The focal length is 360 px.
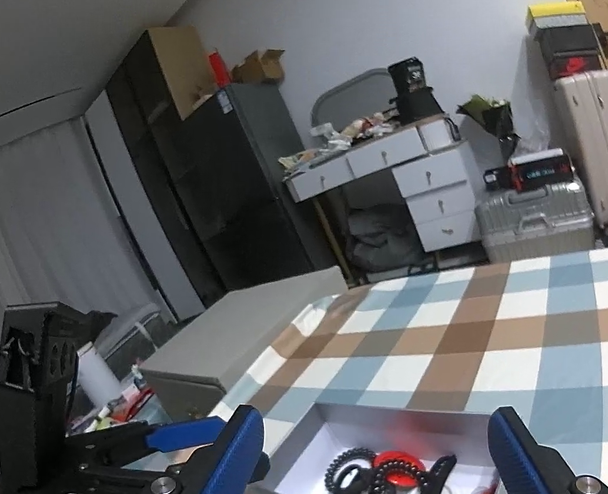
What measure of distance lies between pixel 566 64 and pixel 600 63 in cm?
16.4

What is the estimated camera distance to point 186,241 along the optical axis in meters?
2.838

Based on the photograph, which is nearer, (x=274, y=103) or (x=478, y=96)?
(x=478, y=96)

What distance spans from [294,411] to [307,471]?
0.454ft

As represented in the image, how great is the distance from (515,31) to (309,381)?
2013mm

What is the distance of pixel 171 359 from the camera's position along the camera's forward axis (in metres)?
0.704

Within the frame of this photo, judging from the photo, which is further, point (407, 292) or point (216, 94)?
point (216, 94)

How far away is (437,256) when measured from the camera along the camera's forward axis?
1.806m

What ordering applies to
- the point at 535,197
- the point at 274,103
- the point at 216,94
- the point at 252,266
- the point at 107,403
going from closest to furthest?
the point at 107,403
the point at 535,197
the point at 216,94
the point at 274,103
the point at 252,266

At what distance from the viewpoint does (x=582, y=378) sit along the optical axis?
23.0cm

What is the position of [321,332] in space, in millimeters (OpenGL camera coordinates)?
(28, -142, -592)

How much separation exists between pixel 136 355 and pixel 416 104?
5.875 ft

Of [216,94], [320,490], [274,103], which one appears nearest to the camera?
[320,490]

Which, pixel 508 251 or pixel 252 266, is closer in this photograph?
pixel 508 251

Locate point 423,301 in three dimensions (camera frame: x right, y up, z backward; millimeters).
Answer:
(179, -80, -522)

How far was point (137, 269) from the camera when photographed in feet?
10.999

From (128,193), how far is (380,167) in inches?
91.37

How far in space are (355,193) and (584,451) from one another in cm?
221.8

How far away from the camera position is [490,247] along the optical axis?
1.331 m

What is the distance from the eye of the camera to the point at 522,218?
1.220m

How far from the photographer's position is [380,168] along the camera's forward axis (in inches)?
67.50

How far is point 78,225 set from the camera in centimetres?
309.5

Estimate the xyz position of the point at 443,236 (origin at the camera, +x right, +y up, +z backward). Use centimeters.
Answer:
(67.8, 6.3, -170.1)
